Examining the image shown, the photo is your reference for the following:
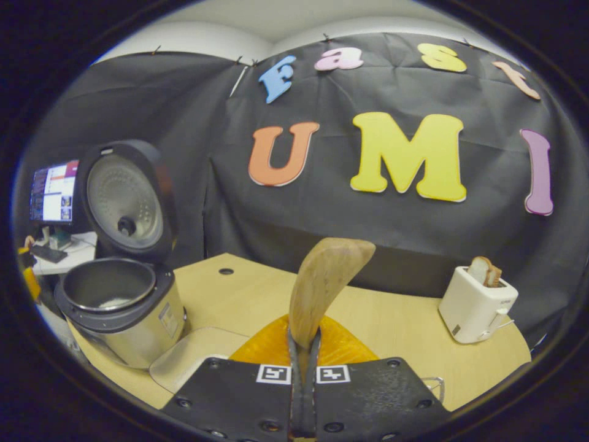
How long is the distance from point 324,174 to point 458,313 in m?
0.629

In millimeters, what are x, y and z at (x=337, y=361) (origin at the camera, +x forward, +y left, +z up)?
(69, -19, -73)

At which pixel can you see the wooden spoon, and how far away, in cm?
(322, 285), 9.2 cm

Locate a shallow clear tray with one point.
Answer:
(190,362)

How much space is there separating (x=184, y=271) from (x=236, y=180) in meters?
0.530

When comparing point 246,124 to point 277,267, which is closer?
point 277,267

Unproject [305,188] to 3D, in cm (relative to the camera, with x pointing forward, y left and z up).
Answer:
(71.8, -4.1, 13.3)

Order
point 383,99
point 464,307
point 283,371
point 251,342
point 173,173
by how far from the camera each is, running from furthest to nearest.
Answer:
point 173,173 → point 383,99 → point 464,307 → point 251,342 → point 283,371

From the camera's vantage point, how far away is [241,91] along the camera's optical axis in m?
0.981

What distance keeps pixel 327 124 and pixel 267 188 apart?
14.99 inches

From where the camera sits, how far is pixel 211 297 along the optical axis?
47.9cm

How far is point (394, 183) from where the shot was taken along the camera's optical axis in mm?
539

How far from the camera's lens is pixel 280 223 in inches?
30.47

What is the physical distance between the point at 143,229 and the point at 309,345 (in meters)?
0.347

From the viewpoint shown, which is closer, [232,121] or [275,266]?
[275,266]

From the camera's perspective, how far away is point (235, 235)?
37.50 inches

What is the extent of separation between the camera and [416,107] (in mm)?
469

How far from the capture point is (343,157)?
63.9 cm

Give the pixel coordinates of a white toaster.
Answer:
(477, 304)

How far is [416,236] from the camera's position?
19.86 inches
